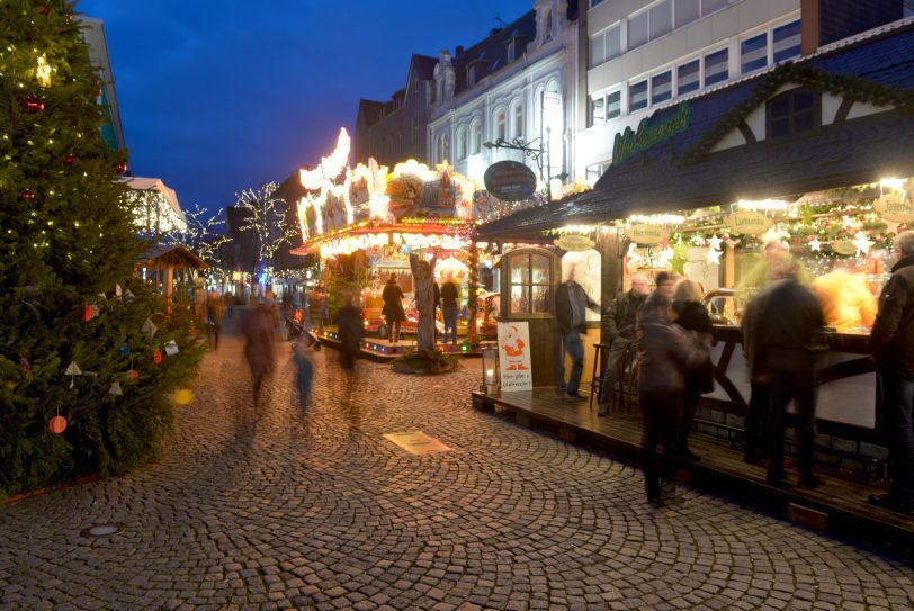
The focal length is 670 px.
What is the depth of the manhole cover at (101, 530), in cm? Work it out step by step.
Endpoints: (82, 532), (121, 529)
True size ≈ 27.2 cm
Size in the image = √((121 - 82)² + (532 - 529)²) = 39 px
Depth = focal length · true size / size in the image = 670 · 27.2 / 39 = 467.3 cm
